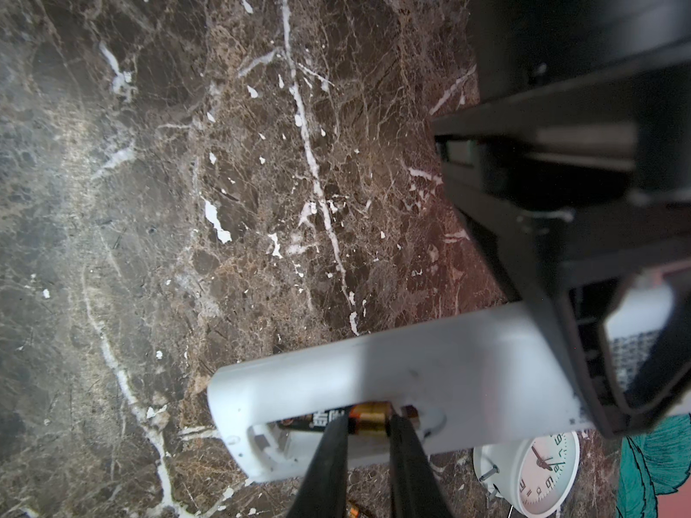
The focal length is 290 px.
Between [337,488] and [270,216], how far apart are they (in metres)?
0.194

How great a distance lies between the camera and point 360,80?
0.250 meters

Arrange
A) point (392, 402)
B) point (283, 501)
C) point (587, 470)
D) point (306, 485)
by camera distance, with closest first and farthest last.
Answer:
point (306, 485)
point (392, 402)
point (283, 501)
point (587, 470)

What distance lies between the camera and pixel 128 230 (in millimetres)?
205

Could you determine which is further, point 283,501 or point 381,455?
point 283,501

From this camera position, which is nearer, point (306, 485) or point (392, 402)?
point (306, 485)

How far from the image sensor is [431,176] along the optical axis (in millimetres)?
278

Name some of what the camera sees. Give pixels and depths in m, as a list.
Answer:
- battery (359, 417): 0.085 m

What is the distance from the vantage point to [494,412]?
84mm

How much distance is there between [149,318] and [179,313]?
0.018m

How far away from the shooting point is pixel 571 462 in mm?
301

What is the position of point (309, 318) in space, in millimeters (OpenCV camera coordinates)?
(-29, 48, 247)

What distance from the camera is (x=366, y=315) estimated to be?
0.264 metres

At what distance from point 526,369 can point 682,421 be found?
0.574 meters

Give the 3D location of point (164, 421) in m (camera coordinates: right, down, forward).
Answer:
(-0.130, 0.111, 0.217)

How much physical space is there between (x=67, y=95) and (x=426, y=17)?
0.908 ft

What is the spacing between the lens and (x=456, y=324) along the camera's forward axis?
84 millimetres

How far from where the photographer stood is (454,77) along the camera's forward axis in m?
0.280
